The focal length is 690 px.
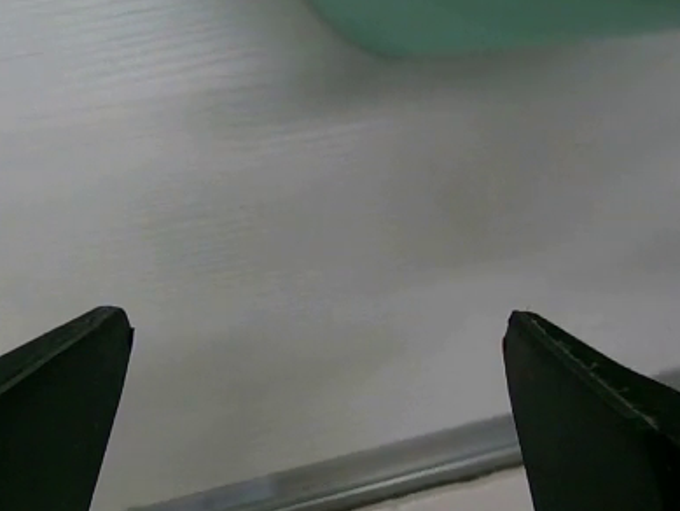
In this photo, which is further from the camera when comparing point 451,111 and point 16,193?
point 451,111

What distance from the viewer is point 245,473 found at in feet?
1.14

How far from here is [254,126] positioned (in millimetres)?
314

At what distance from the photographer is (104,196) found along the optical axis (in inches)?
12.13

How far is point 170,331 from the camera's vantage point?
12.81 inches

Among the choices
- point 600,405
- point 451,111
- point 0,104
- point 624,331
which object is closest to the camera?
point 600,405

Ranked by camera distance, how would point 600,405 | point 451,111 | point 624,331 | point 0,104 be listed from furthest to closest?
point 624,331 → point 451,111 → point 0,104 → point 600,405

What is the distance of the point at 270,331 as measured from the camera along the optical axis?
334 millimetres

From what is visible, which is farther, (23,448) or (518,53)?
(518,53)

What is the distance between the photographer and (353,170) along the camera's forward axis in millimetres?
326

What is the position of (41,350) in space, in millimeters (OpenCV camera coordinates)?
(-50, 16, 115)

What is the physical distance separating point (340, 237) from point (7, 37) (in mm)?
170

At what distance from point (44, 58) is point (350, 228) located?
0.509 ft

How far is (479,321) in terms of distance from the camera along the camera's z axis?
354 millimetres

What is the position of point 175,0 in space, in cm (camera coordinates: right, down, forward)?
(-7.2, -11.1, 29.7)

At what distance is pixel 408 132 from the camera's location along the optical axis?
0.33m

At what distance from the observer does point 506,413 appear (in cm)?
36.7

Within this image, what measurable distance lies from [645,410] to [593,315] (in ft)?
0.95

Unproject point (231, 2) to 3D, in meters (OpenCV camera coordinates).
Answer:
(-0.048, -0.112, 0.302)

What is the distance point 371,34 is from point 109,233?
147 millimetres

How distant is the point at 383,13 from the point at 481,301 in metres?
0.18

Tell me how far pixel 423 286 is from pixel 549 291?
69 mm

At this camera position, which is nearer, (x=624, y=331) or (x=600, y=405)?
(x=600, y=405)
